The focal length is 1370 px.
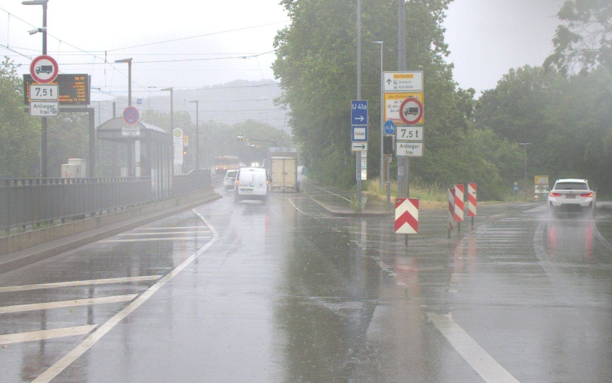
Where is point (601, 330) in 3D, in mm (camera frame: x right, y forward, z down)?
(6158, 28627, 2875)

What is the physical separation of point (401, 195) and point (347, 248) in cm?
162

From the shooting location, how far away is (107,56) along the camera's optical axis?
28.5m

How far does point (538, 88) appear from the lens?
1139 inches

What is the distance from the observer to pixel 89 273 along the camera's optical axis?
93.2 ft

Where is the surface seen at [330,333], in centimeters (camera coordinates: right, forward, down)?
(52, 2931, 301)

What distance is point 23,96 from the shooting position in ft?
92.7

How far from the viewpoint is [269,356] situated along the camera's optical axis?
29.1m

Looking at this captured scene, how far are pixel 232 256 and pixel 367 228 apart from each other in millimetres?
2944

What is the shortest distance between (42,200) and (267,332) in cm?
615

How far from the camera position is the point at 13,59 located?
28.2m

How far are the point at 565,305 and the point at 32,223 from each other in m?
11.4

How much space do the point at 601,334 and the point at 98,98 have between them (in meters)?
11.6

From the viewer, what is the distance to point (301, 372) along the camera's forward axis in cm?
2914

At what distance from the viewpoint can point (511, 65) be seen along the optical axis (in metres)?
29.1

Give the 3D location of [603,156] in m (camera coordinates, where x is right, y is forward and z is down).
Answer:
(6.23, 28.77, -0.73)

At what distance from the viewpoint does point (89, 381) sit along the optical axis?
28.5m

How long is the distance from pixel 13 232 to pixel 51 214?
11.6 ft
